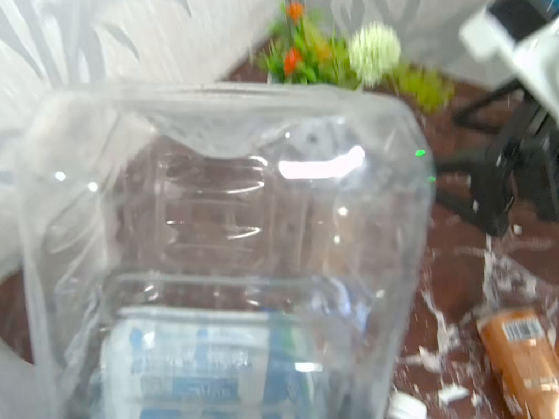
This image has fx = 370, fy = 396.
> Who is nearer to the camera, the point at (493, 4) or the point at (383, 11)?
the point at (493, 4)
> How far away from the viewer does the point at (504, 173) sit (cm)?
28.3cm
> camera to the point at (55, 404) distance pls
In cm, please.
6.5cm
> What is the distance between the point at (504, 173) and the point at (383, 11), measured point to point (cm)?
53.1cm
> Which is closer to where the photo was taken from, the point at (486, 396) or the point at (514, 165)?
the point at (514, 165)
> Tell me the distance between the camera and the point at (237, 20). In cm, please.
71.0cm
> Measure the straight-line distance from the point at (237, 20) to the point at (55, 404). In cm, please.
75.3cm
